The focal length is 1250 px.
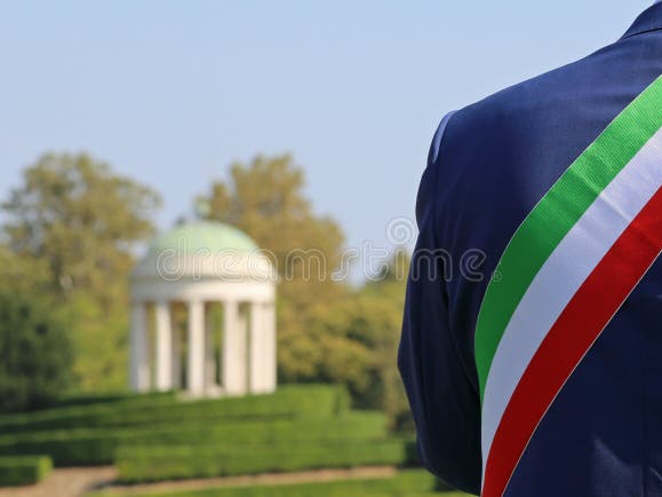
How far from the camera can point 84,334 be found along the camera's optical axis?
43.4 meters

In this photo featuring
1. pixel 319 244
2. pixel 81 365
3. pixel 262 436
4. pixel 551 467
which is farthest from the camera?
pixel 319 244

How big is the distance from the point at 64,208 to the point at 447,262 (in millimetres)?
50368

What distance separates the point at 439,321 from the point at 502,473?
242 millimetres

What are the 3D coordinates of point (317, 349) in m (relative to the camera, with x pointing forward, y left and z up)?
(45.87, 0.51, -3.73)

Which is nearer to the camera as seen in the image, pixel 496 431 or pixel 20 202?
pixel 496 431

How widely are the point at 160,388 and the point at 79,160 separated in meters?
16.6

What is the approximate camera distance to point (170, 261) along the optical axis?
118 ft

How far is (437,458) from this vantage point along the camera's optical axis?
1910mm

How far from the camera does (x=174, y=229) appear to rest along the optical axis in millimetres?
39681

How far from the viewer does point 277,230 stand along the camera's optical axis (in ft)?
177

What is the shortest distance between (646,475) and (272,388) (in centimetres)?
3791

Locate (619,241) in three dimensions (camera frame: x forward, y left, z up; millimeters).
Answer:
(1638, -379, 10)

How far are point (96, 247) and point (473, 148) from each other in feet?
164

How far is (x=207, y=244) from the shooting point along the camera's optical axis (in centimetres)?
3774

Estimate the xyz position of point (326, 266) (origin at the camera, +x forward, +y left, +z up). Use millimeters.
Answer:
(53625, 197, -763)

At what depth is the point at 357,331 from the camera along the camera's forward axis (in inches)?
1841

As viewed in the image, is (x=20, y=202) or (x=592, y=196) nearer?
(x=592, y=196)

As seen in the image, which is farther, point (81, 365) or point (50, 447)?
point (81, 365)

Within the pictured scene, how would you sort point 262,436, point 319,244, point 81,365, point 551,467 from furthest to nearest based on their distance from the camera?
point 319,244 → point 81,365 → point 262,436 → point 551,467

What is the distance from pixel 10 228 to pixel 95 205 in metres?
3.72

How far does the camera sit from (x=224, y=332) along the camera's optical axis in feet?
122

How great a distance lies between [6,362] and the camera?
3446 centimetres
